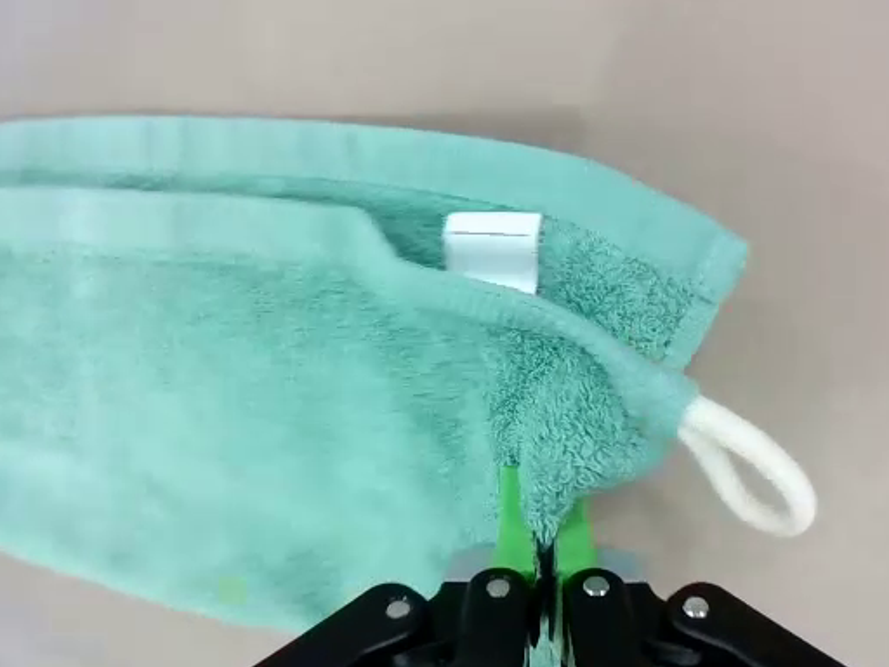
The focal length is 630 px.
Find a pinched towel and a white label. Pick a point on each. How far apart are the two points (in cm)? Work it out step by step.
Pinched towel: pixel (228, 362), depth ≈ 17.4 cm
White label: pixel (490, 250), depth ≈ 15.9 cm
Gap across the image ≈ 8.5 cm
Depth gap = 17.4 − 15.9 = 1.5 cm
Straight-line distance = √(gap across the image² + depth gap²) = √(8.5² + 1.5²) = 8.6 cm
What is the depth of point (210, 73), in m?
0.17
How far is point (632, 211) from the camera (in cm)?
15.4
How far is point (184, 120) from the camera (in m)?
0.17
